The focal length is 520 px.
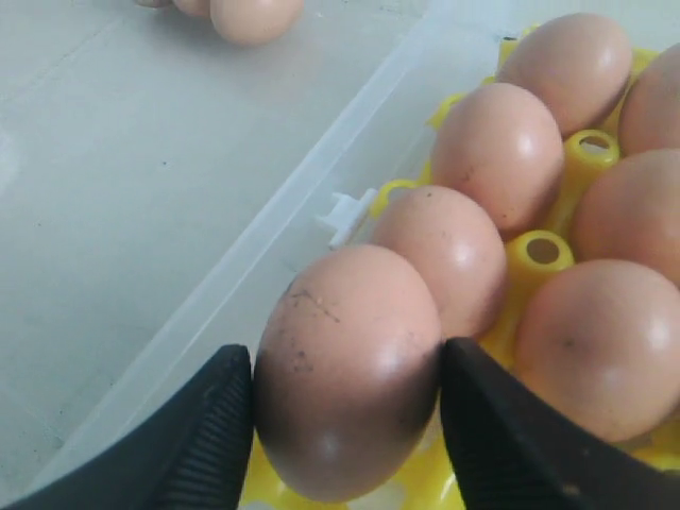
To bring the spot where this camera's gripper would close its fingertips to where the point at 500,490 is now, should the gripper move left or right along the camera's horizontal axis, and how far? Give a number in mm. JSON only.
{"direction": "right", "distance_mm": 24}

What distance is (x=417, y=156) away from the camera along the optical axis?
0.25 m

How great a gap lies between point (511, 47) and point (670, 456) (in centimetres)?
14.7

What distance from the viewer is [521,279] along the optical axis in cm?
15.9

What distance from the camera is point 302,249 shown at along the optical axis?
229mm

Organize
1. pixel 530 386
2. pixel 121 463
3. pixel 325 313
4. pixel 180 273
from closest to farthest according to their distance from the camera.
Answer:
1. pixel 121 463
2. pixel 325 313
3. pixel 530 386
4. pixel 180 273

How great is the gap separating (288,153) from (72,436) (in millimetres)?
152

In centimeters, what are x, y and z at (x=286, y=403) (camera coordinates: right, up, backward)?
(-1.0, -3.3, -10.2)

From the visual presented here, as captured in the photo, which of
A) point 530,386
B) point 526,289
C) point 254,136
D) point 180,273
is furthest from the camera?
point 254,136

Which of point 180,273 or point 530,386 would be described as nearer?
point 530,386

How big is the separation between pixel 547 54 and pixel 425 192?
76 millimetres

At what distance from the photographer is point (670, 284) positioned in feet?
0.43

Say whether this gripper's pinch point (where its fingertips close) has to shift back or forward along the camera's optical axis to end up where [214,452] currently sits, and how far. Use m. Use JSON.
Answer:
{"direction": "back", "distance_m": 0.031}

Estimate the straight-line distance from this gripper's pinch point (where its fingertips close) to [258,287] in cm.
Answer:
10.7

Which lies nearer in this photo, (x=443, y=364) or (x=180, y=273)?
(x=443, y=364)

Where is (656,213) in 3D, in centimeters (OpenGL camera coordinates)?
(8.5, 0.6, -14.1)

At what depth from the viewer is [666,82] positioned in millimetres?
168

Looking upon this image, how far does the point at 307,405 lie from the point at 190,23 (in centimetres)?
30.4

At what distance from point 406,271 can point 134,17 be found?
12.46 inches

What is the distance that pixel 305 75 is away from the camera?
0.969 feet

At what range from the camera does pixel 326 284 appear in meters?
0.11

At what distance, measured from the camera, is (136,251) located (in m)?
0.24

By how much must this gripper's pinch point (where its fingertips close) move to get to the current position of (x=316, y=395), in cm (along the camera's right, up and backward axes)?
(-0.6, 0.3, 2.1)

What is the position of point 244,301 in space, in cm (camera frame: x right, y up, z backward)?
(-3.9, -2.8, -21.8)

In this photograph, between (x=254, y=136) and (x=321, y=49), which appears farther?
(x=321, y=49)

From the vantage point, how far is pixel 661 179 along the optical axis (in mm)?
143
